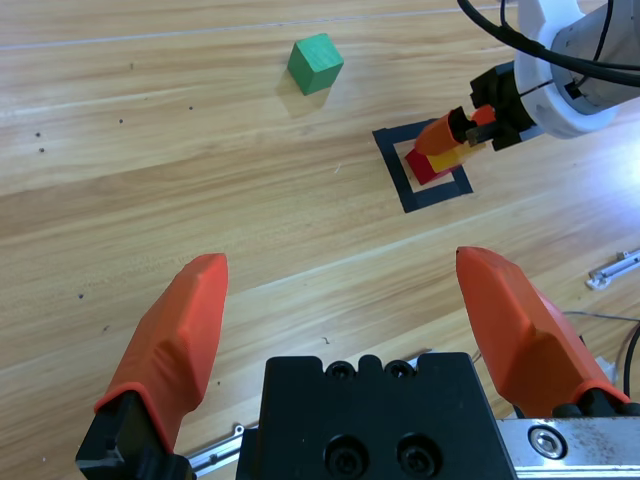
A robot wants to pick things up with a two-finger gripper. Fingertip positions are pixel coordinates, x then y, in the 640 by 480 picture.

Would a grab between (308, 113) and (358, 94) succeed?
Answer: No

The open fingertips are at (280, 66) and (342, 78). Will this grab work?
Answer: Yes

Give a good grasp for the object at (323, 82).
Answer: [[278, 71], [345, 73]]

